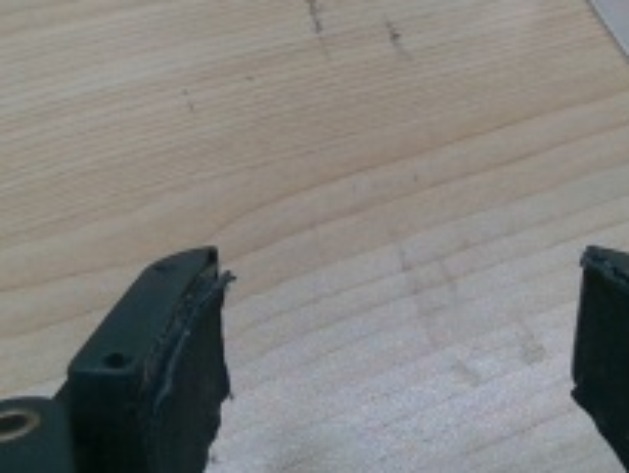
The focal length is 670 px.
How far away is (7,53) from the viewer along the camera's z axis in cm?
20.6

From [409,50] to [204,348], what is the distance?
134mm

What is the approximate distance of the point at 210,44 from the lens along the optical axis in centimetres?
20.2

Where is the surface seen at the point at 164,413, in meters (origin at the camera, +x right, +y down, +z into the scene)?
(-0.016, 0.019, 0.073)

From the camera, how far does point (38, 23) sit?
8.33 inches

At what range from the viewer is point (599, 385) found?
9.7 cm

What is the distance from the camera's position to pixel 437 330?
15.4 cm

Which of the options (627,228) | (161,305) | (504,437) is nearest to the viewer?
(161,305)

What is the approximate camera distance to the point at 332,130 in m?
0.184

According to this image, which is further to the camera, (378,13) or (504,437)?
(378,13)

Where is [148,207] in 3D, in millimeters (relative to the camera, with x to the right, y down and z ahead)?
(-43, -8, 177)

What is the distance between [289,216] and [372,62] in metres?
0.055

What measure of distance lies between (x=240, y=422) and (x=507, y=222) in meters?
0.081

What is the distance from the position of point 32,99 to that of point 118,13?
1.54 inches

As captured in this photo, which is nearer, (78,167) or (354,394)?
(354,394)

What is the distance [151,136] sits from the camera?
0.187m

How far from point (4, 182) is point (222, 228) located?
0.209ft

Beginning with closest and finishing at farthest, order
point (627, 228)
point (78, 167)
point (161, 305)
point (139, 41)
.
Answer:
point (161, 305)
point (627, 228)
point (78, 167)
point (139, 41)

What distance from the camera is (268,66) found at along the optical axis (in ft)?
0.643

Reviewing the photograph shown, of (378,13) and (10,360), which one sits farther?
(378,13)

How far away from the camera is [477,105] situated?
0.602 ft

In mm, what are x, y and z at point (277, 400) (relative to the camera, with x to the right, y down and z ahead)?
(-8, 37, 149)

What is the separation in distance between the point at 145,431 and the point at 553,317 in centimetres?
11.2
